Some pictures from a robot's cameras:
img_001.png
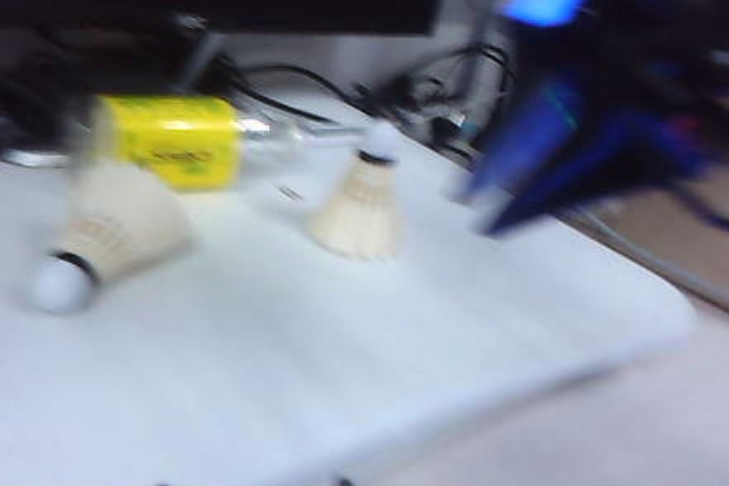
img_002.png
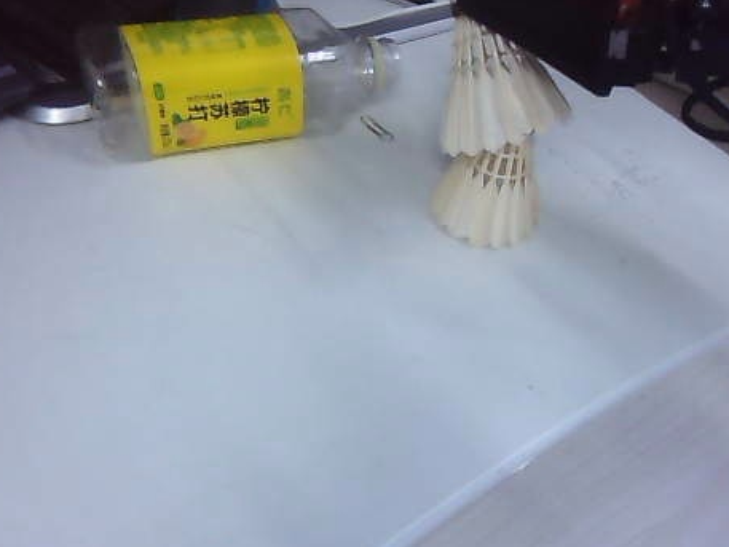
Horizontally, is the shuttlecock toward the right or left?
Right.
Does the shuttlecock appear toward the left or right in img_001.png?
Left.
